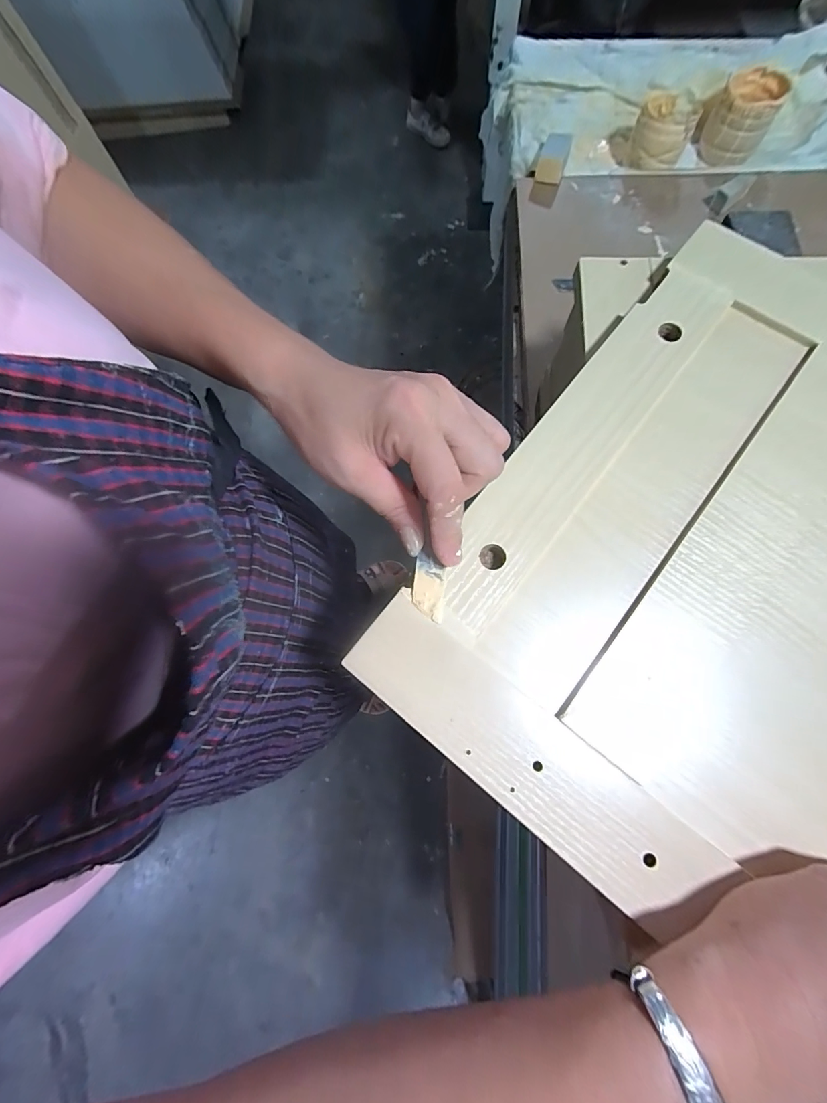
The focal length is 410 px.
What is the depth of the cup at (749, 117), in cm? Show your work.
Edges: (768, 67), (709, 166)
True size: about 14.0 cm
Apparent size = sqrt((768 - 709)^2 + (166 - 67)^2) = 115 px
Distance from the camera = focal length * true size / apparent size = 410 * 14.0 / 115 = 49.9 cm
